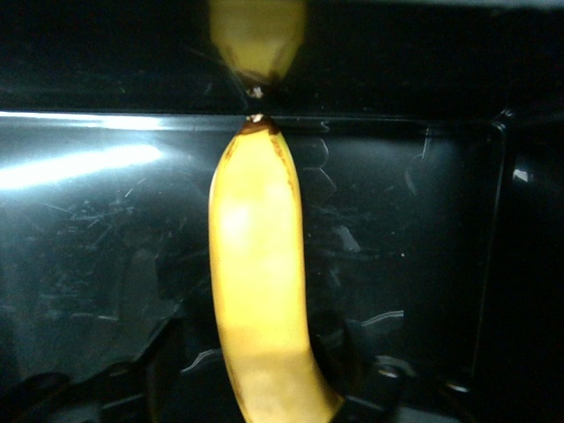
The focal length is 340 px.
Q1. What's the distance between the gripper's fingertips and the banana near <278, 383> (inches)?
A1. about 1.7 in

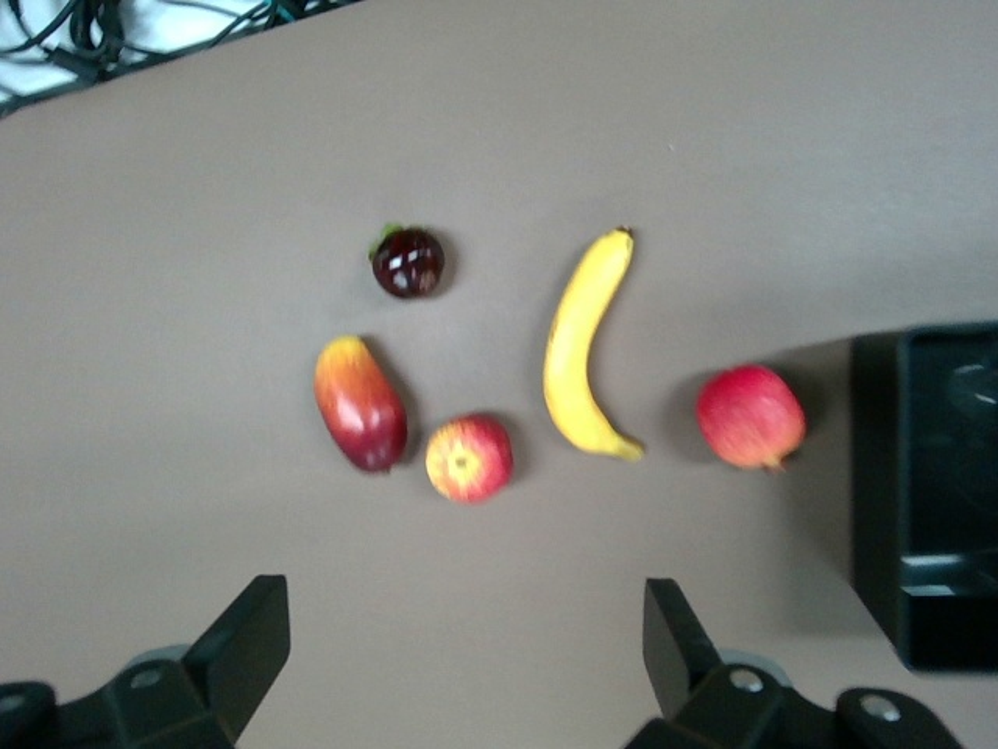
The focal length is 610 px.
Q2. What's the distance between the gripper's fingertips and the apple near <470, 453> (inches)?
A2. about 12.7 in

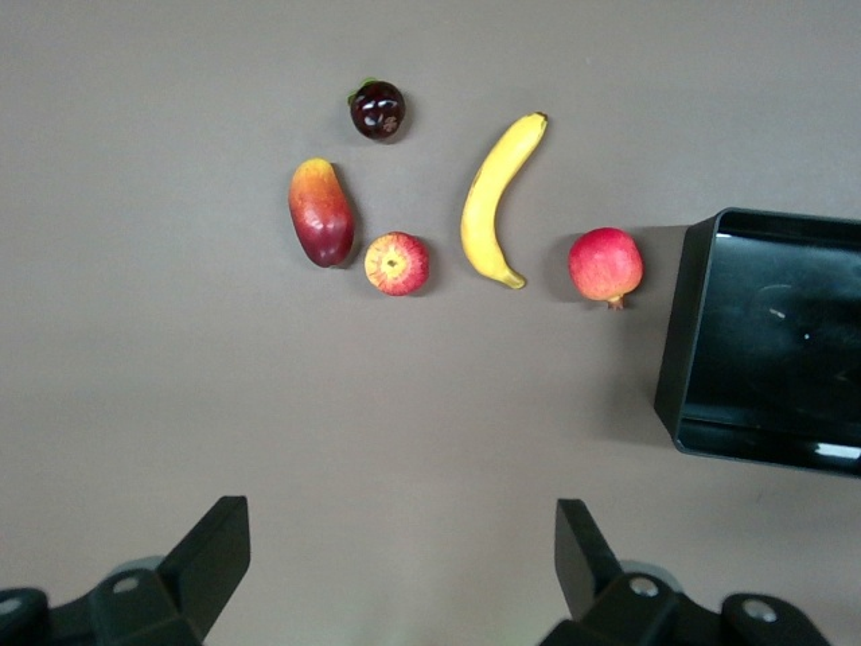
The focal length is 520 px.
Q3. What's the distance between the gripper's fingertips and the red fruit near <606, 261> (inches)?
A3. about 16.9 in

